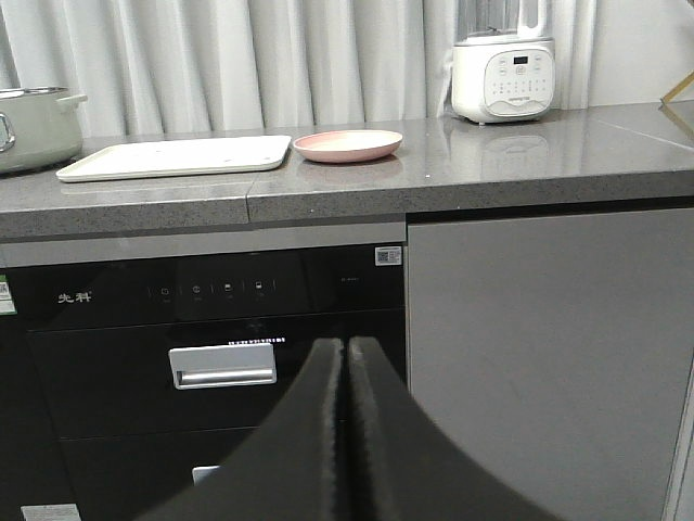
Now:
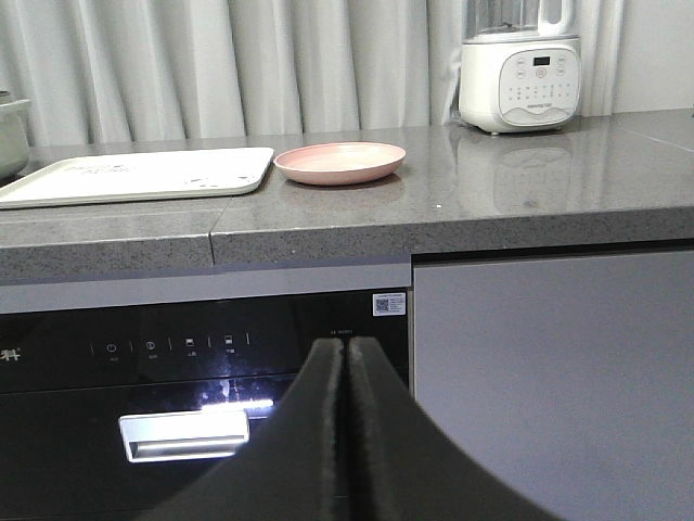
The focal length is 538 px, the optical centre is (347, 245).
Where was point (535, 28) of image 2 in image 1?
[515, 32]
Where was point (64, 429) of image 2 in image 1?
[124, 360]
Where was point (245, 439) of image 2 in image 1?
[272, 370]
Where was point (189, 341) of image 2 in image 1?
[227, 286]
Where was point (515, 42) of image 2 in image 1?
[498, 44]
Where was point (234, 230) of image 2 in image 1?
[265, 194]
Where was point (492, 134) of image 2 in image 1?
[480, 124]
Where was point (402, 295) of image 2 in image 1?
[399, 248]
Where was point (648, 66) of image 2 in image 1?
[620, 65]
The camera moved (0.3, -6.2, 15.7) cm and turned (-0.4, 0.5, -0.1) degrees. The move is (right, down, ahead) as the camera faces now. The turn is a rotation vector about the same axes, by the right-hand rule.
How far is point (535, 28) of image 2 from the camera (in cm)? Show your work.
In image 1: (515, 32)
Lens distortion: small
Without the rotation = (515, 32) rotated by (0.4, -0.5, 0.1) degrees = (511, 29)
Parallax in x = 511 − 535 = -24 px
Pixels from centre = 511 − 347 = 164 px
Depth = (focal length × move right − pixels from centre × move ahead) / parallax = (538 × 0.3 − 164 × 15.7) / (-24) = (161.4 − 2574.8) / (-24) = -2413.4 / (-24) = 100.6 cm
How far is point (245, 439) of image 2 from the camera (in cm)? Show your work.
In image 1: (272, 370)
Lens distortion: small
Without the rotation = (272, 370) rotated by (0.4, -0.5, 0.1) degrees = (267, 366)
Parallax in y = 366 − 439 = -73 px
Pixels from centre = 366 − 245 = 121 px
Depth = (focal length × move down − pixels from centre × move ahead) / parallax = (538 × (-6.2) − 121 × 15.7) / (-73) = (-3335.6 − 1899.7) / (-73) = -5235.3 / (-73) = 71.7 cm
